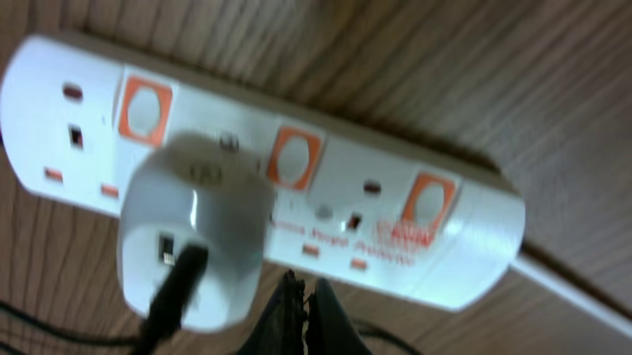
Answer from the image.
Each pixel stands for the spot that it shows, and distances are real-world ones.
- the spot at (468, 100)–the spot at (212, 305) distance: 12.7 cm
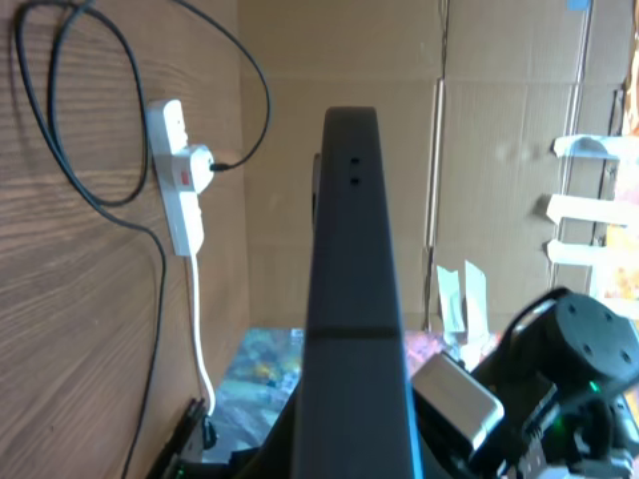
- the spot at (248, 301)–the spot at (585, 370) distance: 90.6 cm
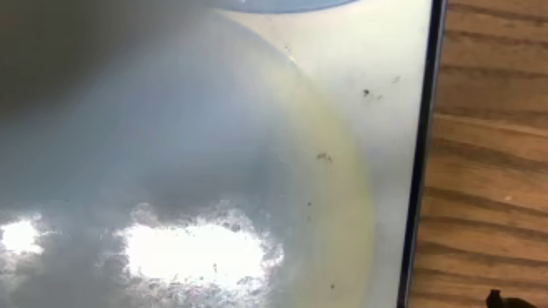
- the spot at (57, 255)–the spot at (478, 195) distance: 7.9 cm
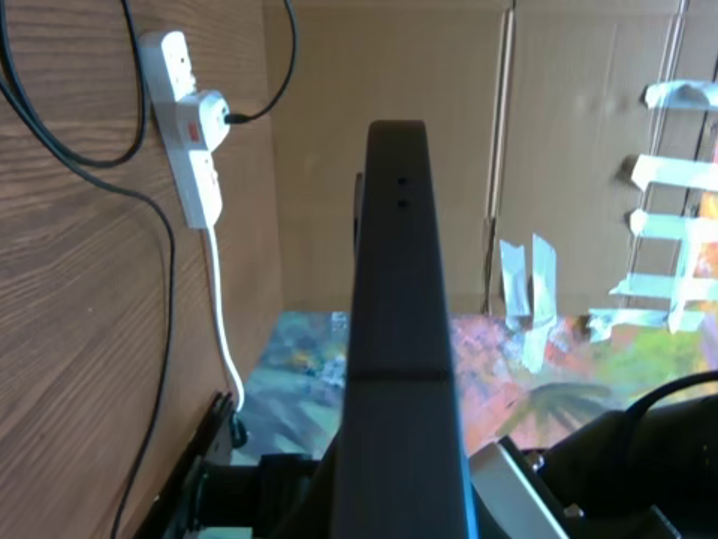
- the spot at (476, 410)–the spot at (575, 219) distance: 53.0 cm
